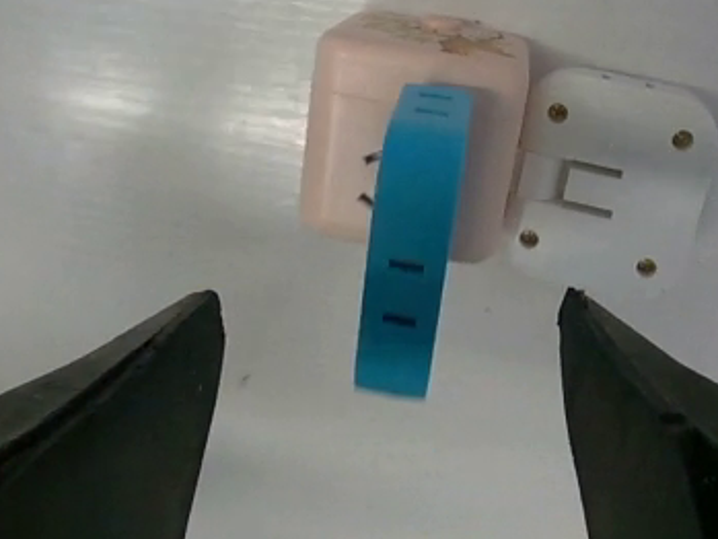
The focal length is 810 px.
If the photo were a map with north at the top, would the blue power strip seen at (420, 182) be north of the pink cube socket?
No

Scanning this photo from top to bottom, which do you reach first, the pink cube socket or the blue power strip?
The pink cube socket

